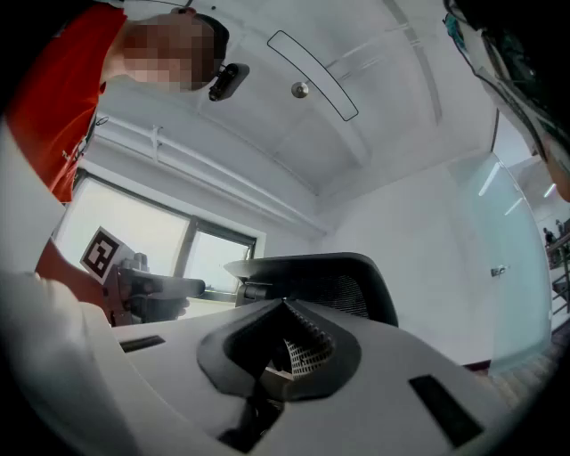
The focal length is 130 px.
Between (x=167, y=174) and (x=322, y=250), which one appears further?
(x=322, y=250)

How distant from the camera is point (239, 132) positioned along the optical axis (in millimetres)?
1906

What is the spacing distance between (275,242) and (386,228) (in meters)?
1.544

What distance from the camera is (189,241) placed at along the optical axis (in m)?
1.405

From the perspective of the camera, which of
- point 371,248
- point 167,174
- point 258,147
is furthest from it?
point 258,147

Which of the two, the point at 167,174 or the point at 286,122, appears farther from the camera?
the point at 286,122

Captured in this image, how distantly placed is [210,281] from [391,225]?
2421 millimetres

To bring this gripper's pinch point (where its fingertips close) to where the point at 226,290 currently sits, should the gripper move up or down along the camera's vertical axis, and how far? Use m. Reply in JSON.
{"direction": "down", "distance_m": 0.737}

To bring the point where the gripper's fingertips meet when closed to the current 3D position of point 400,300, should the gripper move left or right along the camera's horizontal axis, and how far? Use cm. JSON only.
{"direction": "right", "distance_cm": 129.6}

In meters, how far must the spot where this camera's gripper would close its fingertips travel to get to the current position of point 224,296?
1.731

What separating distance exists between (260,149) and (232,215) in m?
1.359

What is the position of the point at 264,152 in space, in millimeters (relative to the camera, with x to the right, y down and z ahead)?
(-403, -1360, 2211)

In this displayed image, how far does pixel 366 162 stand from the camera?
217.1cm

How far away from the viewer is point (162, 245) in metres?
1.202

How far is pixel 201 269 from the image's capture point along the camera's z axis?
142.9 centimetres

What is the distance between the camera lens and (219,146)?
5.446ft

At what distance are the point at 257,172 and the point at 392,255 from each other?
223.1 centimetres

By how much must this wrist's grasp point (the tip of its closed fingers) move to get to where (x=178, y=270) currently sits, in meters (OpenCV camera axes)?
(-1.208, 0.418, 1.135)

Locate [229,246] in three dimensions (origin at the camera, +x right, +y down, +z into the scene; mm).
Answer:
(-783, 244, 1751)

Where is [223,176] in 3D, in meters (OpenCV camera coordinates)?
(-0.672, -0.549, 1.298)

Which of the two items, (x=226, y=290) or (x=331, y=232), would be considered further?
(x=331, y=232)

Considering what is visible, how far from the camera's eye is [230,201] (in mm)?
1650

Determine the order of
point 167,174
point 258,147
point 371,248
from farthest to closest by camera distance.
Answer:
point 258,147 → point 371,248 → point 167,174

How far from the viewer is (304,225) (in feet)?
6.438

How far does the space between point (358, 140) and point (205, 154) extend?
2.353 meters

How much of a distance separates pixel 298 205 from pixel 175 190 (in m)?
1.906

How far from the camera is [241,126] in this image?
1.830 metres
